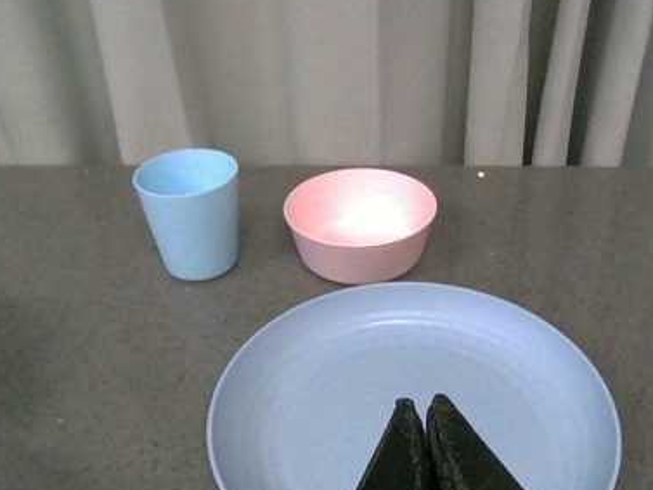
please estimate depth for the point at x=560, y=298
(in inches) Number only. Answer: 19.8
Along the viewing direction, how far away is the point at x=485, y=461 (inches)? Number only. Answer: 3.2
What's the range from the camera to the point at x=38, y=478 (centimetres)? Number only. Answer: 38.8
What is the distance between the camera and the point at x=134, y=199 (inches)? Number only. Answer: 25.9
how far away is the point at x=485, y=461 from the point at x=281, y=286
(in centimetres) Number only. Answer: 45.4
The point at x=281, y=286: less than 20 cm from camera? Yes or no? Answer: no
